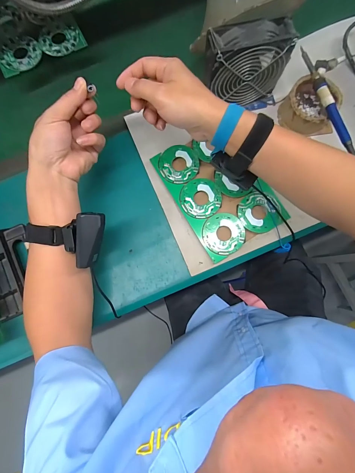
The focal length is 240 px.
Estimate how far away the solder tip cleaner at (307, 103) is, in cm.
41.3
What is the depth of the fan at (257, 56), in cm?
38.3
